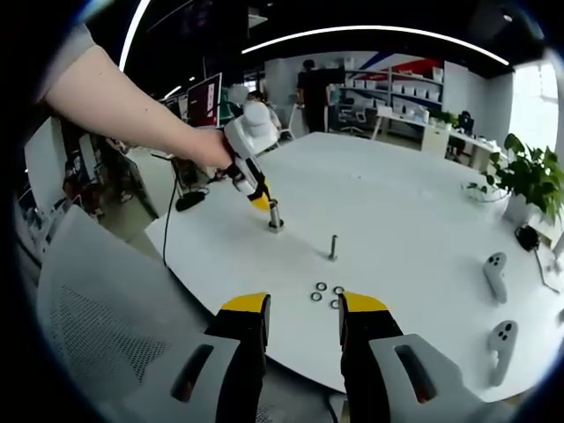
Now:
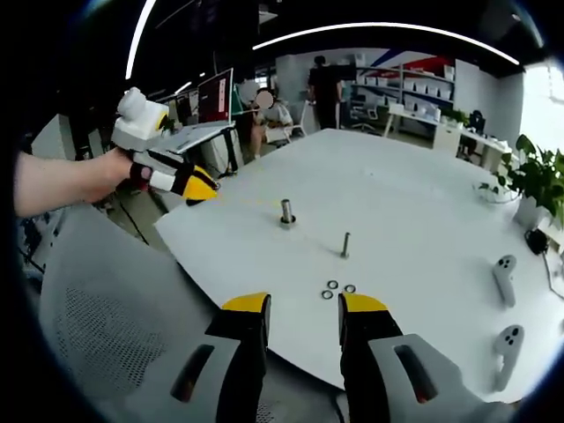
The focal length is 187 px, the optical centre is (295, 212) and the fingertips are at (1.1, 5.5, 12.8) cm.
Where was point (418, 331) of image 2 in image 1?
[417, 331]
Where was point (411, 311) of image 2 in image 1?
[406, 308]
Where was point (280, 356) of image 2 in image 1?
[274, 360]
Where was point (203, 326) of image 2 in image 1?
[195, 332]
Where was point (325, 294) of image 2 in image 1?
[314, 296]
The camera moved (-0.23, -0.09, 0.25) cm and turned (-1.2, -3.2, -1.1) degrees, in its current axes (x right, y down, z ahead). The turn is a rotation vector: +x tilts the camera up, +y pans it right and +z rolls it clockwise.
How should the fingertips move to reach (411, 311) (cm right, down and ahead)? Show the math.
Match in image 1: (406, 308)
Lens distortion: too large to triangulate
Depth by eye ≈ 22.1 cm
Right of the camera ≈ 18.3 cm
Down from the camera ≈ 15.6 cm
From the fingertips = (right, down, depth) - fingertips = (18.3, 15.6, 22.1) - (1.1, 5.5, 12.8) = (17.2, 10.1, 9.3) cm
Between the fingers? no
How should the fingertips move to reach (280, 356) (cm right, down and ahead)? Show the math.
Match in image 1: (274, 360)
Lens distortion: too large to triangulate
Depth by eye ≈ 19.7 cm
Right of the camera ≈ -2.1 cm
Down from the camera ≈ 19.6 cm
From the fingertips = (right, down, depth) - fingertips = (-2.1, 19.6, 19.7) - (1.1, 5.5, 12.8) = (-3.2, 14.1, 6.9) cm
Between the fingers? no
